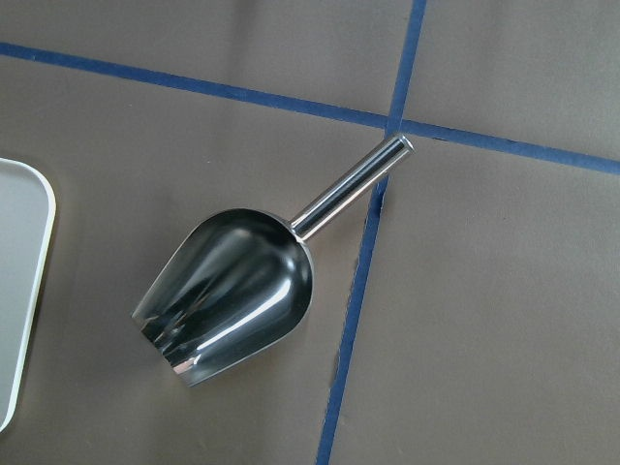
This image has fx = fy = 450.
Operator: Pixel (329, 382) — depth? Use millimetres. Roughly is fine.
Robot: 345 millimetres
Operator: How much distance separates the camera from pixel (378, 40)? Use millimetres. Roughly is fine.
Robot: 343 millimetres
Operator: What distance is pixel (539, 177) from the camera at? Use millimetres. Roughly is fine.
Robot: 338 millimetres
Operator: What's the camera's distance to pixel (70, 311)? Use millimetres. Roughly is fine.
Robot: 354 millimetres
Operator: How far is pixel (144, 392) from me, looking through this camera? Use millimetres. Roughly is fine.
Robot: 352 millimetres
